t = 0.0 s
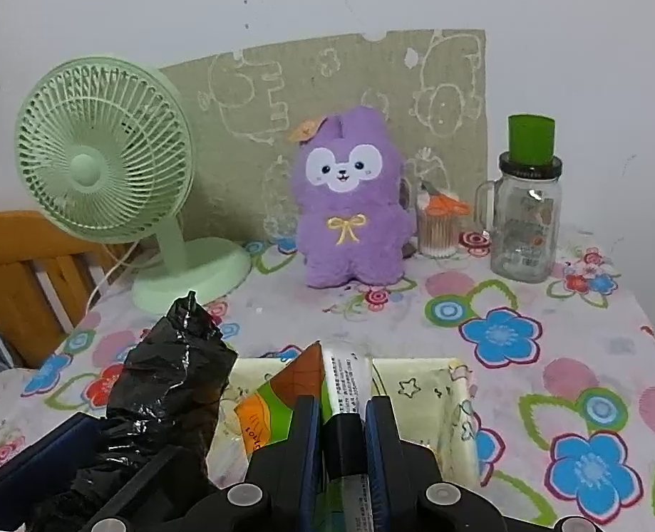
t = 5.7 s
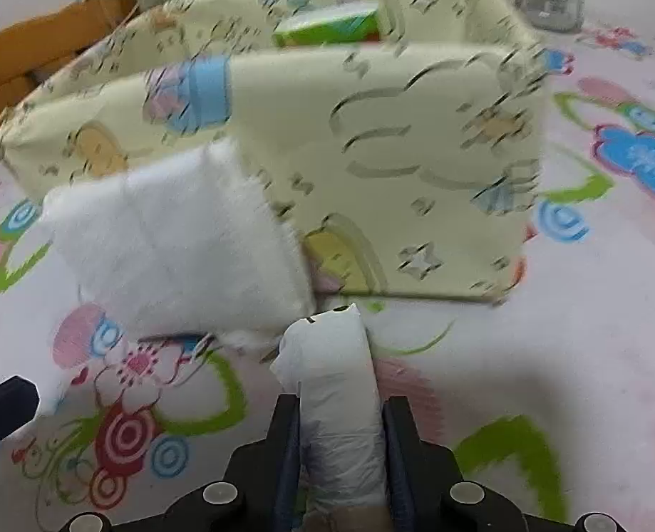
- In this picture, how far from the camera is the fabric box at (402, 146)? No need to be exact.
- 12 centimetres.
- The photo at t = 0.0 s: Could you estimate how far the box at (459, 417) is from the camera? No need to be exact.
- 22 centimetres.
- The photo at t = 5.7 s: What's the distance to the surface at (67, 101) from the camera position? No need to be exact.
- 12 centimetres.
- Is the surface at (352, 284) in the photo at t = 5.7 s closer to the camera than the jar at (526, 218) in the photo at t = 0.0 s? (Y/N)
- Y.
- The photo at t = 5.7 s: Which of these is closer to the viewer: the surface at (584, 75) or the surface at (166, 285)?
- The surface at (166, 285).
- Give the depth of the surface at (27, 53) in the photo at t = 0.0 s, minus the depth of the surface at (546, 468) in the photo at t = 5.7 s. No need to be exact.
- 44 centimetres.
